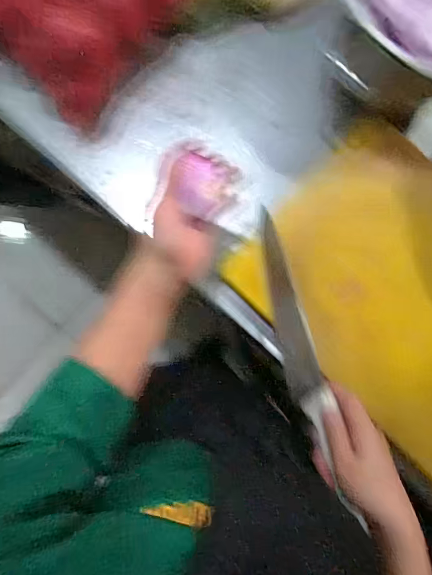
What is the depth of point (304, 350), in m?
0.45
